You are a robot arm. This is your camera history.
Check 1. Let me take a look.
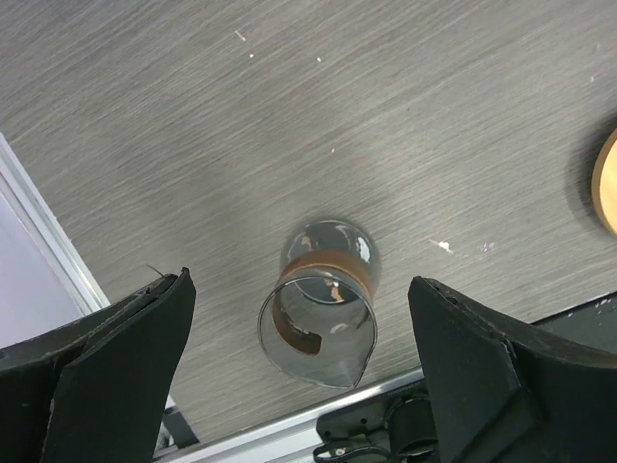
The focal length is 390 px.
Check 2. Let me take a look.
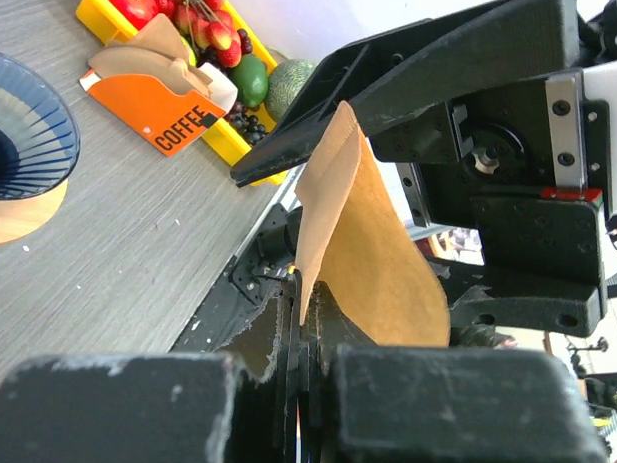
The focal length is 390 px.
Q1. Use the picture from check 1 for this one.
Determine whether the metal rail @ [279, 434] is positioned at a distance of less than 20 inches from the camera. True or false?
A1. True

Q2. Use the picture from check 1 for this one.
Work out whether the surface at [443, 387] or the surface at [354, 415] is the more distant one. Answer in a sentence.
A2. Of the two, the surface at [443, 387] and the surface at [354, 415], the farther is the surface at [354, 415].

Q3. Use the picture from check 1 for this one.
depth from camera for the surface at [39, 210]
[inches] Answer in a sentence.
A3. The depth of the surface at [39, 210] is 14.9 inches.

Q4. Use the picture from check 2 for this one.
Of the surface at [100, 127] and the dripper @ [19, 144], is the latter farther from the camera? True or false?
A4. False

